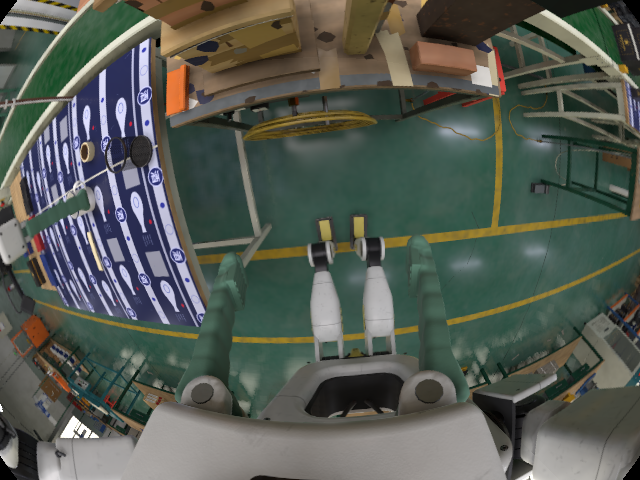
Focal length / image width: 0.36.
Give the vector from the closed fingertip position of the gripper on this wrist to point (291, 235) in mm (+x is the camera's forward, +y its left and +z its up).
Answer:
(1267, 181, 45)

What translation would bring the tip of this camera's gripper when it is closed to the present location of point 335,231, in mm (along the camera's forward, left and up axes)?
(1245, -92, 69)

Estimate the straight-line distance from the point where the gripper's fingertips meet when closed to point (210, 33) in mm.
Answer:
331

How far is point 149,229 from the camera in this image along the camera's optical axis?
1.681ft

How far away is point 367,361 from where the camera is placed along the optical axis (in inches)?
22.48

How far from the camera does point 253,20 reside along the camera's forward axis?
19.6 cm

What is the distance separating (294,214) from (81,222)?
1123 mm

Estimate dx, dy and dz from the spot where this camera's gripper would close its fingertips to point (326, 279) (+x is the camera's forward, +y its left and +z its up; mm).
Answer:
(657, -21, -126)

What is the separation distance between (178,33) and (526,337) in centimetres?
344.1

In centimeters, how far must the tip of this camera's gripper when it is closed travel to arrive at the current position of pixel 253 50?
38.4

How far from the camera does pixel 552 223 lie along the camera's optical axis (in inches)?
51.07

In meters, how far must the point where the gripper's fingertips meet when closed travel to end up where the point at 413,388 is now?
0.12

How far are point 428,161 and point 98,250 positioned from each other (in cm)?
165.1

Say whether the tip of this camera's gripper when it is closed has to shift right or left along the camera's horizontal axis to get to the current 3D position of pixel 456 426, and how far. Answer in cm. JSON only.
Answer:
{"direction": "right", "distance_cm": 3.0}

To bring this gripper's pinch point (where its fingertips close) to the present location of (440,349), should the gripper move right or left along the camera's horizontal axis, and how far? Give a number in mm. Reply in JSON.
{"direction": "right", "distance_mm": 43}

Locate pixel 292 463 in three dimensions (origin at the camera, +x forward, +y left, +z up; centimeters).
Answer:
(3.5, 0.6, -5.0)

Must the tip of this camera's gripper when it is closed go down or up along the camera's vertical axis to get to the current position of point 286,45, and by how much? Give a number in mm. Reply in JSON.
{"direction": "up", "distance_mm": 354}

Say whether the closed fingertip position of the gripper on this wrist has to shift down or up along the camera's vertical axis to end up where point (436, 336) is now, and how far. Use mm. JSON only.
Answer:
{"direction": "down", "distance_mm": 22}

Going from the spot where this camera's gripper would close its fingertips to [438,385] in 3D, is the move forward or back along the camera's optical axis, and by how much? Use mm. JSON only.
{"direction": "back", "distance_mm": 120}

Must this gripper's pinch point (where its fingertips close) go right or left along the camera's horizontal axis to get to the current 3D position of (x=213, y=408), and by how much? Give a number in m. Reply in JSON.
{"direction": "left", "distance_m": 0.038}
